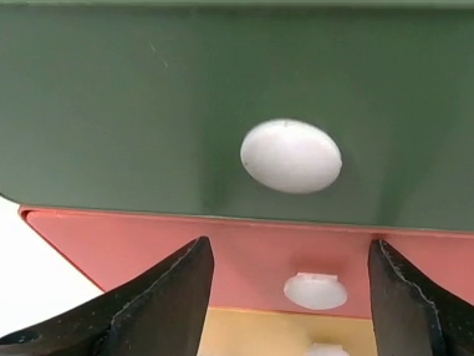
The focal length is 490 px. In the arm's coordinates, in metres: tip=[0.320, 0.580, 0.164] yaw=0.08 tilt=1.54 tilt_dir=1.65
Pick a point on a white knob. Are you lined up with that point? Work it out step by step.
White knob: at (289, 156)
Where the gripper would land if it went straight down: (289, 252)
Gap right in the image ≈ 0.005 m
Gap up in the image ≈ -0.009 m (measured in the arm's xy plane; from this camera angle, the point appears above the landing spot)
Image right, in the arm's axes = (cos(yaw), sin(yaw)) = (cos(0.08), sin(0.08)) = (0.997, 0.080)
Image up, in the arm's axes = (-sin(yaw), cos(yaw)) = (-0.080, 0.997)
Move = gap right × image right + gap up × image up = 0.005 × (0.997, 0.080) + (-0.009) × (-0.080, 0.997) = (0.006, -0.009) m
Goal = tip + move = (0.320, 0.580) + (0.006, -0.009) = (0.326, 0.571) m
Distance to move = √(0.006² + (-0.009)²) = 0.011 m
Lined up (within 0.02 m)? 0.011 < 0.02, so yes
